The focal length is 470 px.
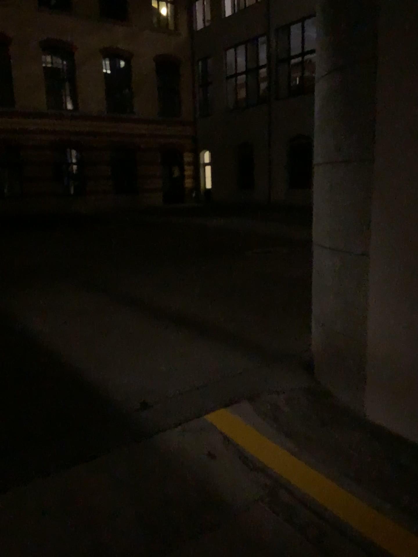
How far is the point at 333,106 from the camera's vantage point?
2.68 m

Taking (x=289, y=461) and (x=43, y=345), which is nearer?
(x=289, y=461)

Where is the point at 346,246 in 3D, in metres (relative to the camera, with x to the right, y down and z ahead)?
(0.80, -0.15, 2.72)

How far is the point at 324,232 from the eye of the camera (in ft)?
9.81

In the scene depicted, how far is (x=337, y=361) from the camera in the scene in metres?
2.94

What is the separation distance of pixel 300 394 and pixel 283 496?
0.98m

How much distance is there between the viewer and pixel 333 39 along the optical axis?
2.64m

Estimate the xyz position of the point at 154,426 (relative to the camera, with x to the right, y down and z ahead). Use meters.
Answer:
(-0.31, 0.89, 2.70)

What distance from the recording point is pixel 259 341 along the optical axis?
4.05m

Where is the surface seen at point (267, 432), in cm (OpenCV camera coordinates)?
(33, 90, 261)

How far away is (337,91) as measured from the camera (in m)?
2.62

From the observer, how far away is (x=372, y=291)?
2574mm

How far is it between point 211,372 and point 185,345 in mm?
646

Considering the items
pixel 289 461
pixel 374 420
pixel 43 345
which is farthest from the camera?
pixel 43 345

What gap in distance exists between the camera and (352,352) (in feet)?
9.09

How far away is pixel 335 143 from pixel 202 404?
1.77 metres

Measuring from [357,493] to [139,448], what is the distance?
3.64 ft

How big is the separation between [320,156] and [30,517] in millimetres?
2456

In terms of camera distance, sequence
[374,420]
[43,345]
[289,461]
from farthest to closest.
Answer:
[43,345] → [374,420] → [289,461]

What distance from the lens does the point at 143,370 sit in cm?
356

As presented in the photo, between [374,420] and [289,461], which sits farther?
[374,420]

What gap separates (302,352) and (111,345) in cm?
167
